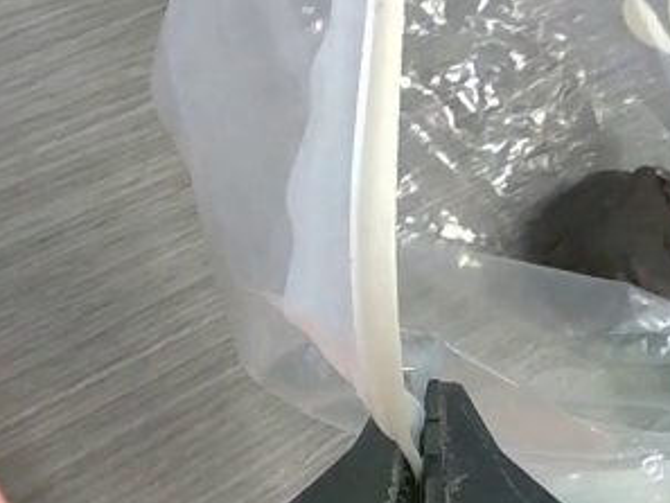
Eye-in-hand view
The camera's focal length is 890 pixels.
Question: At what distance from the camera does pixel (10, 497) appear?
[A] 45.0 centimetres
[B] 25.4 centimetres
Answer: [B]

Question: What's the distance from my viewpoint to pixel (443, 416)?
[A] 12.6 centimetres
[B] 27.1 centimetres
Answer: [A]

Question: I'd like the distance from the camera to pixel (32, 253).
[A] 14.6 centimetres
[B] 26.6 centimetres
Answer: [B]

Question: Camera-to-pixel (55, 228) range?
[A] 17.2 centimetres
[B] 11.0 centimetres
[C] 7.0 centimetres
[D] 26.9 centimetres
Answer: [D]

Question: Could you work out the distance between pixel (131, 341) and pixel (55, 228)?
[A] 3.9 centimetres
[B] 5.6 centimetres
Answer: [A]

